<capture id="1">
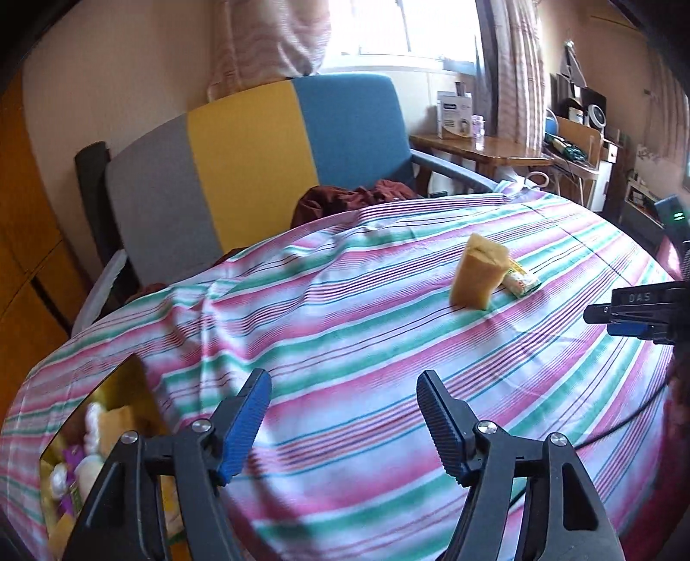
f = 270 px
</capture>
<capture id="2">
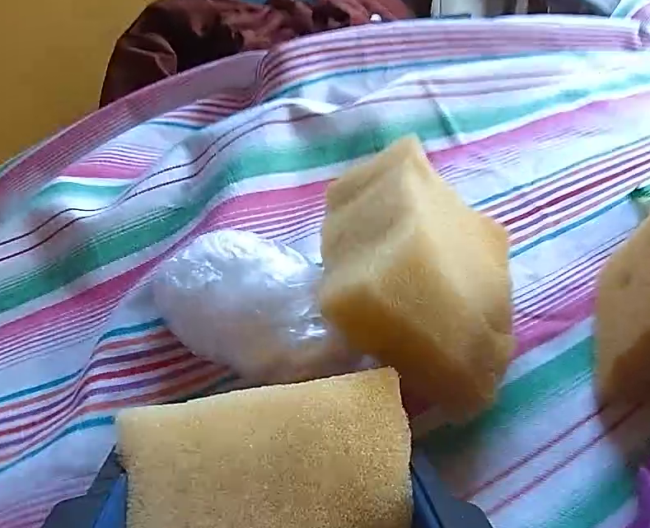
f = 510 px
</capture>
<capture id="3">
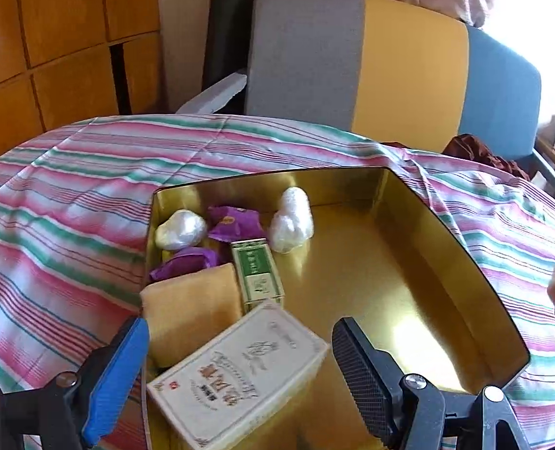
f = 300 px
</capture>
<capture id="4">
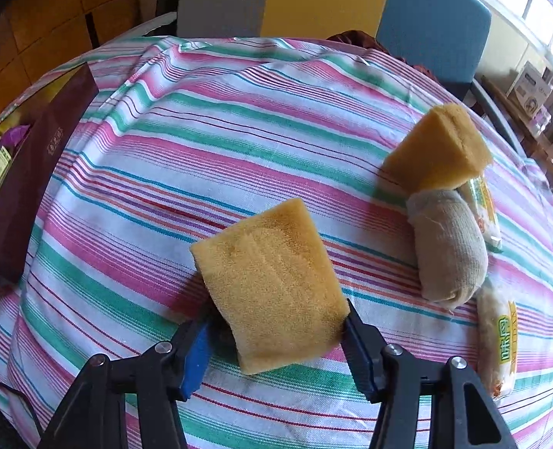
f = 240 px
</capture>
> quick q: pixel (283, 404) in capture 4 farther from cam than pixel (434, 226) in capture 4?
No.
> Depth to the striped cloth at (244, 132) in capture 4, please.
Approximately 18.2 cm.
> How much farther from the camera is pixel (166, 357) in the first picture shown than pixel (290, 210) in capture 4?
18.1 cm.
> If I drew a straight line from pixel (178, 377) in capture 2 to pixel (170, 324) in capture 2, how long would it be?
Approximately 1.9 cm.
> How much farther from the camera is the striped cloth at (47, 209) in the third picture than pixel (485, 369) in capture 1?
9.3 cm.
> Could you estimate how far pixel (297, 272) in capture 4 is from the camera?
Approximately 9.8 cm.
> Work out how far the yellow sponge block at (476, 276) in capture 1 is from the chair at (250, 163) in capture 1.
Approximately 77.0 cm.
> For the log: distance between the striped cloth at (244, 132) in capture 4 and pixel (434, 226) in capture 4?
Approximately 15.6 cm.
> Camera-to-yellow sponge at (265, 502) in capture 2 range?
Approximately 9.8 cm.
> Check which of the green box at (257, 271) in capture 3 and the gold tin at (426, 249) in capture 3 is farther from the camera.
The gold tin.
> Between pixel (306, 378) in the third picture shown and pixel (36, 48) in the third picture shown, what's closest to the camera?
Pixel (306, 378) in the third picture shown.
